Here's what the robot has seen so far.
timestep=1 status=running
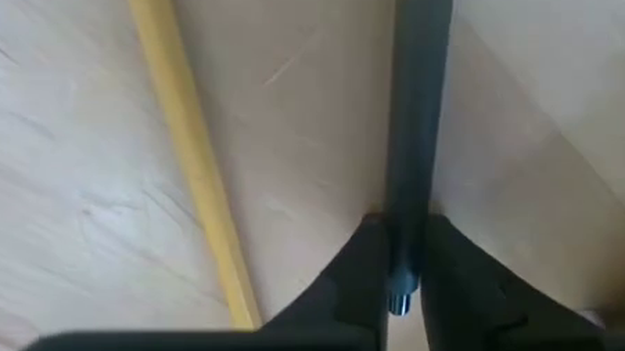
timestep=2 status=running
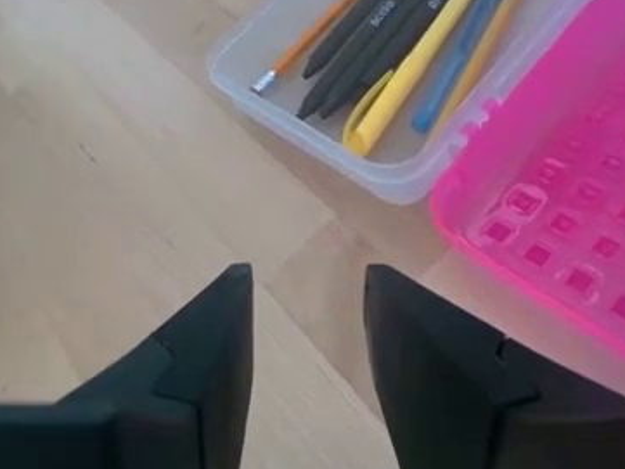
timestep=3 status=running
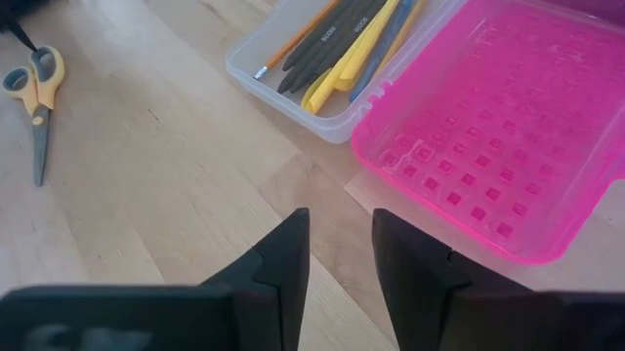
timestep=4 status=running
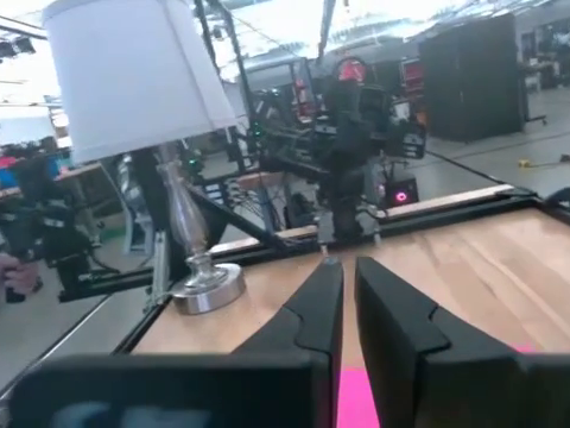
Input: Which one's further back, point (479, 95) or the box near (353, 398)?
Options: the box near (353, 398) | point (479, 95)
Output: point (479, 95)
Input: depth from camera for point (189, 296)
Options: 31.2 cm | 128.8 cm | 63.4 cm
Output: 63.4 cm
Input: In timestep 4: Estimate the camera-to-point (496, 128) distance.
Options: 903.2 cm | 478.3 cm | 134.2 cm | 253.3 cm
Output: 478.3 cm
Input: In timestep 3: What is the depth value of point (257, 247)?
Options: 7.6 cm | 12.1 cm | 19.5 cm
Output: 7.6 cm
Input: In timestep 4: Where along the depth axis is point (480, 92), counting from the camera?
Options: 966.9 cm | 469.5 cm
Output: 469.5 cm
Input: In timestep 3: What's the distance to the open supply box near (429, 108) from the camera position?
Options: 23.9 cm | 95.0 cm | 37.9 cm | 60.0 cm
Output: 23.9 cm
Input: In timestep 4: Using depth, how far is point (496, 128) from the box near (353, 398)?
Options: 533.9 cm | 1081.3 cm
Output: 533.9 cm
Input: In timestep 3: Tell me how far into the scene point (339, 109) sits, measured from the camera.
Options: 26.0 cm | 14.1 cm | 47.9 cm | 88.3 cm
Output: 26.0 cm
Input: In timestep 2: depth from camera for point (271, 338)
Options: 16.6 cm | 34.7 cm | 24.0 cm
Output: 24.0 cm
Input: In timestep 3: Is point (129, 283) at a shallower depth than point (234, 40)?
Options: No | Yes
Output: Yes
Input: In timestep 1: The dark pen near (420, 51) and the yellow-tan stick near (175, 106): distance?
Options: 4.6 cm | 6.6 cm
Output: 4.6 cm
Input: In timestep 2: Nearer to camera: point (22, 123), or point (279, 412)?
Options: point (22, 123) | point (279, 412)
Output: point (279, 412)
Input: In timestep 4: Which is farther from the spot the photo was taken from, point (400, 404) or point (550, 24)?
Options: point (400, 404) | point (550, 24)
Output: point (550, 24)
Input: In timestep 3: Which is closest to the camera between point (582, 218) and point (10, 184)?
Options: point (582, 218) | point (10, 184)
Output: point (582, 218)
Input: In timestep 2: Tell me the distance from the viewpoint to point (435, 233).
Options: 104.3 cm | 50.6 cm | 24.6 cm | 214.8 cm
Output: 24.6 cm
